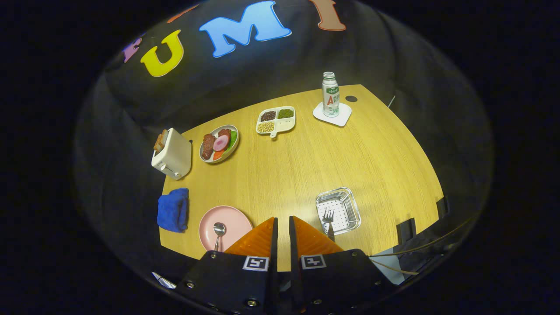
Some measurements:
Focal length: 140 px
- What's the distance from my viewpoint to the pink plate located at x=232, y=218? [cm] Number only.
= 37.9
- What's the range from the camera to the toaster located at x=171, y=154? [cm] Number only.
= 45.0
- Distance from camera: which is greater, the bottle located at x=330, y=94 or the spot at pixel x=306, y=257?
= bottle located at x=330, y=94
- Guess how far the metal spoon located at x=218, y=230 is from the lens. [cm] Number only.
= 35.9
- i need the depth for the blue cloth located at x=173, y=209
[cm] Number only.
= 37.9
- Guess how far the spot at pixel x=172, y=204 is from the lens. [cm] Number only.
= 38.6
